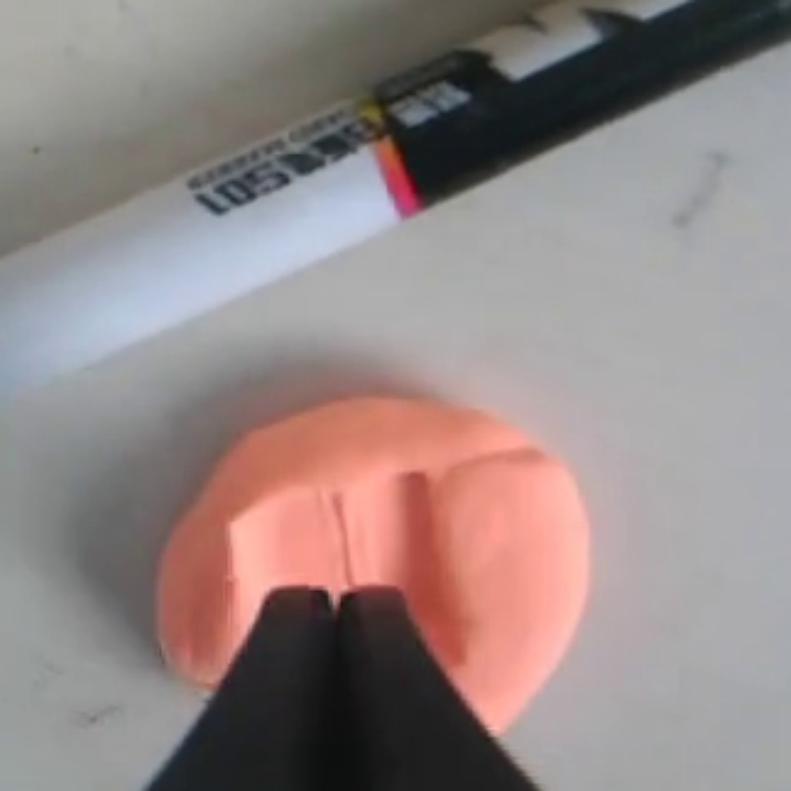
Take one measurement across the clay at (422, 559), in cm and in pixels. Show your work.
True span ≈ 5.1 cm
Endpoints: (178, 523), (589, 584)
Span in pixels = √((589 - 178)² + (584 - 523)²) = 416 px
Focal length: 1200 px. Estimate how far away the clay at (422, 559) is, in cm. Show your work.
Depth = focal length × true span / span in pixels = 1200 × 5.1 / 416 = 14.7 cm
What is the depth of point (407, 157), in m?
0.13
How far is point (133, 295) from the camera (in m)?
0.14
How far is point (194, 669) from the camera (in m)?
0.15
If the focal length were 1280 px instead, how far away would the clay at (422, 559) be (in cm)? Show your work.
Depth = focal length × true span / span in pixels = 1280 × 5.1 / 416 = 15.7 cm
